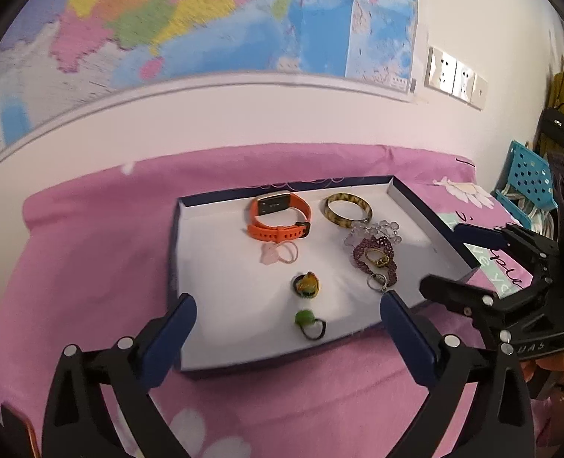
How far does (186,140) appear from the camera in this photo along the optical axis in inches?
11.51

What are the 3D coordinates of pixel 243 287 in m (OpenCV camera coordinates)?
(-0.034, 0.050, 0.191)

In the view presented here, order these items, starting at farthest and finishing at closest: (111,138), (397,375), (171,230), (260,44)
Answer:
(111,138), (260,44), (171,230), (397,375)

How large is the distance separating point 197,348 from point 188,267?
8.1cm

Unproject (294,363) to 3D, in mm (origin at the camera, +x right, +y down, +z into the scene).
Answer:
(8, 97, 145)

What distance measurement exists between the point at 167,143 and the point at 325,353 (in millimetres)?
324

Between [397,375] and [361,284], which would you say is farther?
[361,284]

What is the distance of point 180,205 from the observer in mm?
239

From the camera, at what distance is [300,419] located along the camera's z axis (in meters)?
0.113

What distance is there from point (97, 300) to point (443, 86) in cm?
63.6

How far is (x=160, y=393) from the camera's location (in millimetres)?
115

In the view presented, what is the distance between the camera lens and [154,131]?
268 mm

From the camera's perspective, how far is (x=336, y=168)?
358 mm

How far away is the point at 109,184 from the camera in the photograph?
26.6 centimetres

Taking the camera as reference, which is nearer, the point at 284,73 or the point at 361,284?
the point at 361,284

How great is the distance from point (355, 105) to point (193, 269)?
33.5 cm

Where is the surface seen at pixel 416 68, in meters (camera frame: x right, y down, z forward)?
(0.240, -0.291, 0.282)

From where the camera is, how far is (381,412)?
11.2 centimetres

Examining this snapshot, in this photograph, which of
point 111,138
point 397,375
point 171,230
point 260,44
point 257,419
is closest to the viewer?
point 257,419

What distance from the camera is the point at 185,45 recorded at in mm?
204

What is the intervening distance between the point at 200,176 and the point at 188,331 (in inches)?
10.11

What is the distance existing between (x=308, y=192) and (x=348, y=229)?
0.069 meters
